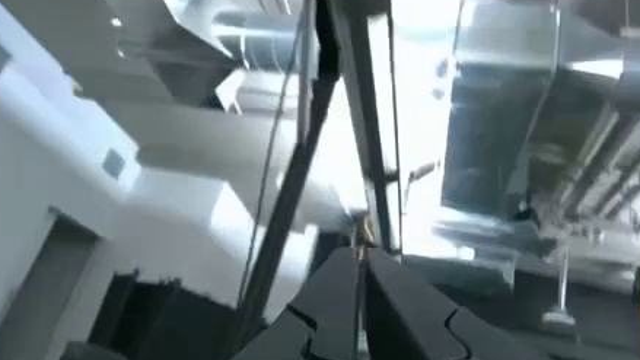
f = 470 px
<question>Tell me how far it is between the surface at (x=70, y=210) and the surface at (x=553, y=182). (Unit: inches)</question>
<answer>About 161.0 in.</answer>
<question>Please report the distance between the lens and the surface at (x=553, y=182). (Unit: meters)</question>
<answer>About 3.583 m.</answer>
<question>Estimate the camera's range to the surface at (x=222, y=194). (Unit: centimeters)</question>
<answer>About 486.2 cm.</answer>
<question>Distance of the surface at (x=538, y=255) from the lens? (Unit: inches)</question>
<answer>About 174.3 in.</answer>
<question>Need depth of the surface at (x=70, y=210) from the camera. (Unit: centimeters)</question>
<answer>About 428.4 cm.</answer>
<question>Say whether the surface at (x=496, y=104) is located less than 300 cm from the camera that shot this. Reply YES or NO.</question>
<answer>YES.</answer>
